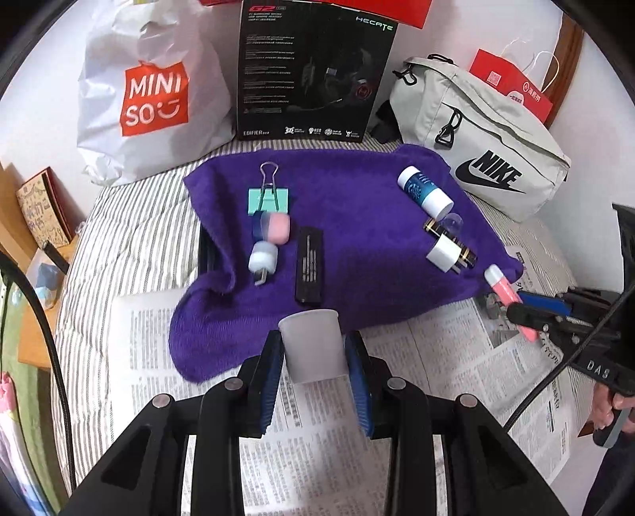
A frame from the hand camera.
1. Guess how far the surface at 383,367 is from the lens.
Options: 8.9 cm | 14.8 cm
8.9 cm
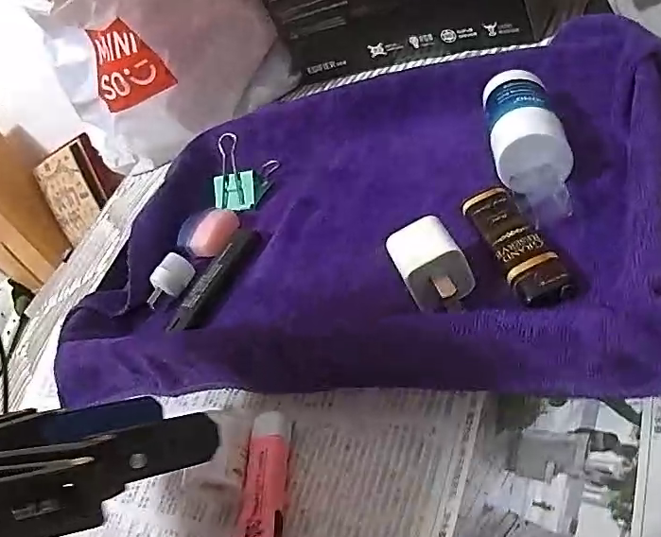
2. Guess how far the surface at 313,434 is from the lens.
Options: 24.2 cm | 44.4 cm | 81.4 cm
24.2 cm
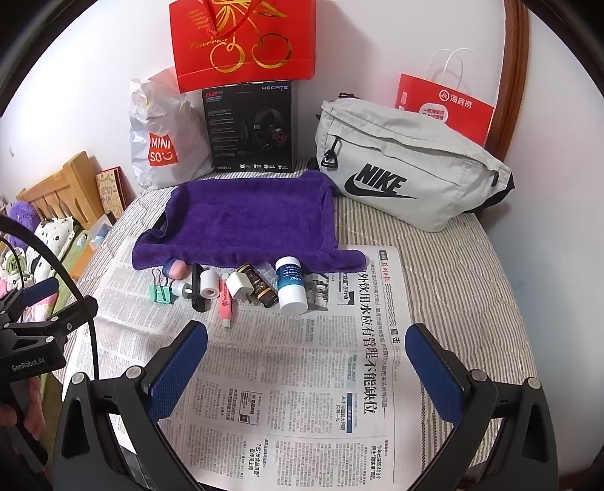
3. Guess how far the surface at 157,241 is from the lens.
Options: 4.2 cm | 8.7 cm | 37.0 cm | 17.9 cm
37.0 cm
